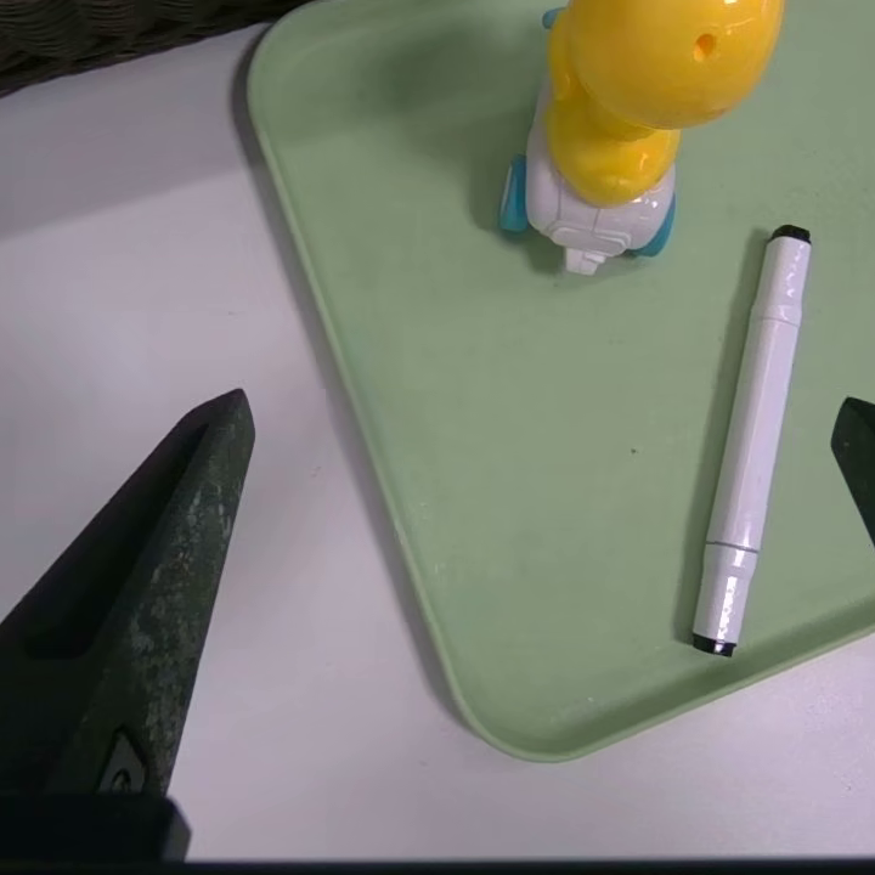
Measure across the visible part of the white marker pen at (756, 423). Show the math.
Physical span ≈ 15.2 cm
Edges: (711, 652), (796, 229)
Apparent span = √((796 − 711)² + (652 − 229)²) = 431 px
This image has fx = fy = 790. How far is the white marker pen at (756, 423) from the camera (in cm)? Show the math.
Depth = focal length × physical span / apparent span = 790 × 15.2 / 431 = 27.9 cm
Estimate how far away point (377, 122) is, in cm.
27.9
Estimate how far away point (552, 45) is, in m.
0.227
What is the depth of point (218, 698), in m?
0.256
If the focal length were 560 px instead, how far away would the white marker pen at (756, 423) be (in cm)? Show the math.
Depth = focal length × physical span / apparent span = 560 × 15.2 / 431 = 19.7 cm
